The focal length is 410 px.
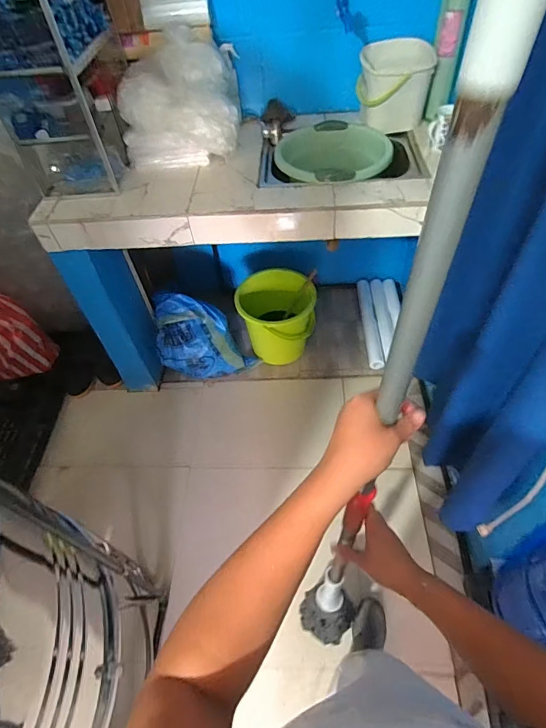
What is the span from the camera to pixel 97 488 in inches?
58.98

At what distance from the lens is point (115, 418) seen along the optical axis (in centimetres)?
169.7

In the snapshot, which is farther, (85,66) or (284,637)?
(284,637)

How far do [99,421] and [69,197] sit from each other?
34.48 inches

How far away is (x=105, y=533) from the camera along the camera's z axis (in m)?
1.385

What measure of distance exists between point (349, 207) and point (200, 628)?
3.396ft

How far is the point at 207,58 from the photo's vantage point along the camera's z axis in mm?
1199

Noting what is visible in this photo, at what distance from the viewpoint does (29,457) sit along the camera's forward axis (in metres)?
1.615

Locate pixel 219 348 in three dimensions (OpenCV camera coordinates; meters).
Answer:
(-0.210, -0.062, 1.634)

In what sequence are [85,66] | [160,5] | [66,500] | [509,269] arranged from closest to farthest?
[509,269] < [85,66] < [160,5] < [66,500]

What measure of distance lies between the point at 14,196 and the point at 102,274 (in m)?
0.349

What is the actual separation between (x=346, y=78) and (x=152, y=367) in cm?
123.4

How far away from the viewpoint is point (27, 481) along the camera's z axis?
1.580 meters

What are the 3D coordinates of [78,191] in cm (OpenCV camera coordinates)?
(-58.5, -51.7, 124.3)

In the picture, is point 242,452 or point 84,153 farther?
point 242,452

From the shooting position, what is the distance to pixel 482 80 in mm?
194

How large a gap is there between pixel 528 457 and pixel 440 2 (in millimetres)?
1239

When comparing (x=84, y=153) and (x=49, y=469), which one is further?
(x=49, y=469)

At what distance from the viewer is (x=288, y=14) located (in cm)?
126.3

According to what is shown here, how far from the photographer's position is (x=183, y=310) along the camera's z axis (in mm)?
1550

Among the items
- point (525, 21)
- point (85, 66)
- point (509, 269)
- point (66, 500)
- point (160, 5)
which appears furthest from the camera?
point (66, 500)

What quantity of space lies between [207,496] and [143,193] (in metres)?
1.032

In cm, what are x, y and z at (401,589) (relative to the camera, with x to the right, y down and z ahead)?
(16.0, 28.1, 51.5)
